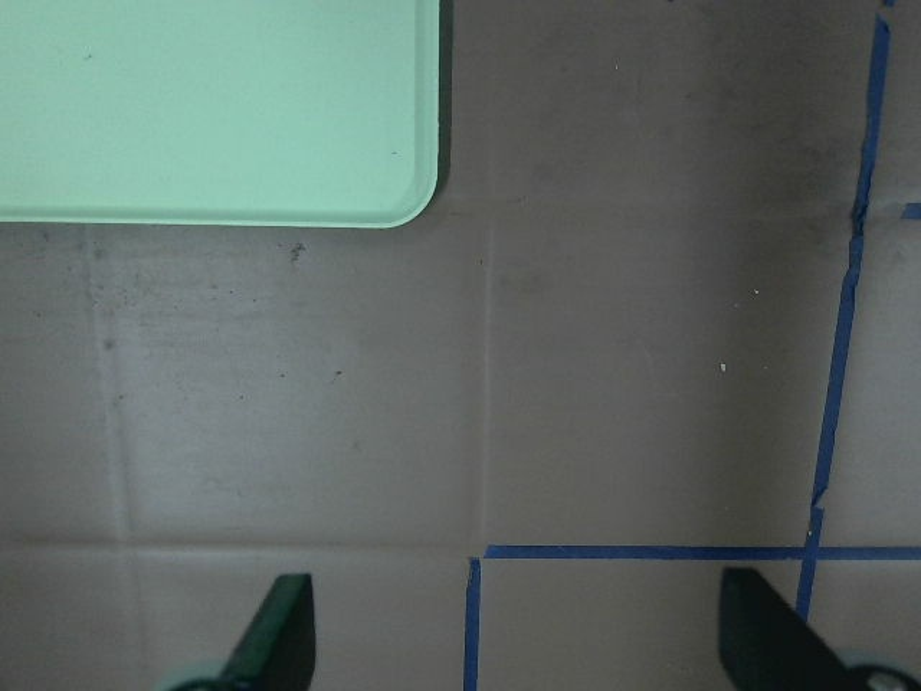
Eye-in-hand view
how much up/down does the arm need to go, in the gripper's own frame, to face the mint-green tray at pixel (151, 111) straight on
Answer in millimetres. -> up by 173mm
Does the mint-green tray lie left or right of the jaws? -> left
What is the depth gap between the gripper fingertips and the mint-green tray, along the approach direction only? Answer in millimetres. -> ~253mm
